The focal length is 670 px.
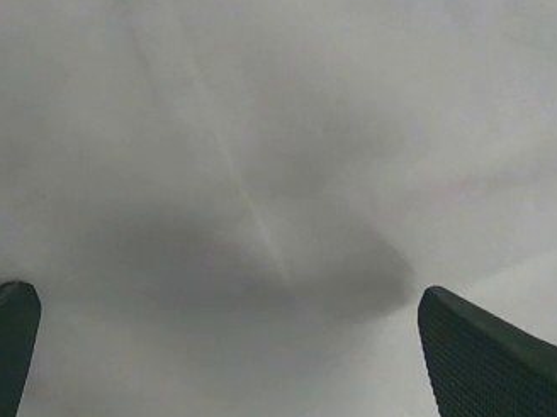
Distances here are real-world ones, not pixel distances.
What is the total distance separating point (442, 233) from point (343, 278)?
0.027m

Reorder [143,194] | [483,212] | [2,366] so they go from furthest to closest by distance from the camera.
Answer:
1. [483,212]
2. [143,194]
3. [2,366]

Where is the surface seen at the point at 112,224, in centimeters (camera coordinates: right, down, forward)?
(-3.7, 0.4, 14.8)

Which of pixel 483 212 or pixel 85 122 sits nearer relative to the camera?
pixel 85 122

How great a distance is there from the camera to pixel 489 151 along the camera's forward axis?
0.164 metres

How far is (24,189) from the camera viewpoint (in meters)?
0.141

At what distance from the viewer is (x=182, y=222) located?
152 millimetres

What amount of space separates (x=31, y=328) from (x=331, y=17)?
0.095 meters

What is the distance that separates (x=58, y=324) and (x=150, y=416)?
3.5 centimetres

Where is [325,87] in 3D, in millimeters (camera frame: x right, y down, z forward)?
(10, -27, 149)

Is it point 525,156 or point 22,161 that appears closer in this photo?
point 22,161

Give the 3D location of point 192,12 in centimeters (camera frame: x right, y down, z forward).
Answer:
(-1.8, -4.1, 13.8)

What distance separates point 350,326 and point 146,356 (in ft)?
0.171

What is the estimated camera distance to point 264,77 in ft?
0.478

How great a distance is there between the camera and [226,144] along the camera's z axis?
0.489 ft

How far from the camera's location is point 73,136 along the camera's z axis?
140 mm

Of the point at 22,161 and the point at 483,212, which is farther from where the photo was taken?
the point at 483,212

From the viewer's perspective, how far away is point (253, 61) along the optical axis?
0.472ft

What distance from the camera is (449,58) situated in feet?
0.503

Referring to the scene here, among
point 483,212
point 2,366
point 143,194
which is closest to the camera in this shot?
point 2,366

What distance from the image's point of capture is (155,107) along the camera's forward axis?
142 mm

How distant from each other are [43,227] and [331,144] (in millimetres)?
68
